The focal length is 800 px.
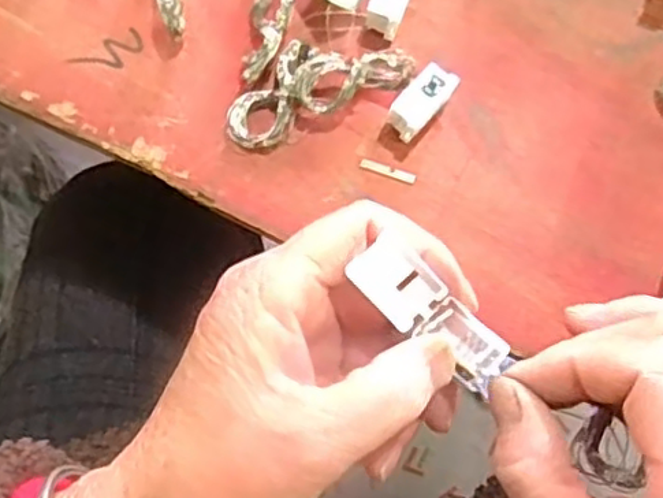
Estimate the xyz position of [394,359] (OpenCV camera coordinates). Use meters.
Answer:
(0.018, 0.031, 0.224)

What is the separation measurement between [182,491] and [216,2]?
20.4 cm

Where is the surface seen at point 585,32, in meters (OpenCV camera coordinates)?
(0.104, -0.089, 0.328)

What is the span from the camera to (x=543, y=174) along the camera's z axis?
0.313m

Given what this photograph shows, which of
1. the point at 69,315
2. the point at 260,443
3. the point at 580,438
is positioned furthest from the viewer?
the point at 69,315

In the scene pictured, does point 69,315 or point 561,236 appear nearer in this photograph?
point 561,236

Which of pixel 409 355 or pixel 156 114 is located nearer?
pixel 409 355

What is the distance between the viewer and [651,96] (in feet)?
1.058

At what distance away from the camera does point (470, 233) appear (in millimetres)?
307

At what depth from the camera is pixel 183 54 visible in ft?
1.061

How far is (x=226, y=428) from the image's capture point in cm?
21.1

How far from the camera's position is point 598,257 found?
0.996 ft

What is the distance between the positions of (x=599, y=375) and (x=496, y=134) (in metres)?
0.130

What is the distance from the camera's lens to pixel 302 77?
306mm

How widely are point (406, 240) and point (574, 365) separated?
5.9 centimetres

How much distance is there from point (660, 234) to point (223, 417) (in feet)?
0.619

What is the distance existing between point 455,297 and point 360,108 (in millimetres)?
108

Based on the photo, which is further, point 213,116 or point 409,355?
point 213,116

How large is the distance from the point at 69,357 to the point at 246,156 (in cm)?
15.8

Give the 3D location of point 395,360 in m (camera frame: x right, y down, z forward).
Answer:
(0.018, 0.031, 0.223)

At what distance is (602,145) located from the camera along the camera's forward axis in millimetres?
317

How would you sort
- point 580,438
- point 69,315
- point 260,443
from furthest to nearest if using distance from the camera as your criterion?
point 69,315
point 580,438
point 260,443

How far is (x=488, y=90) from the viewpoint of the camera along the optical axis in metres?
0.321
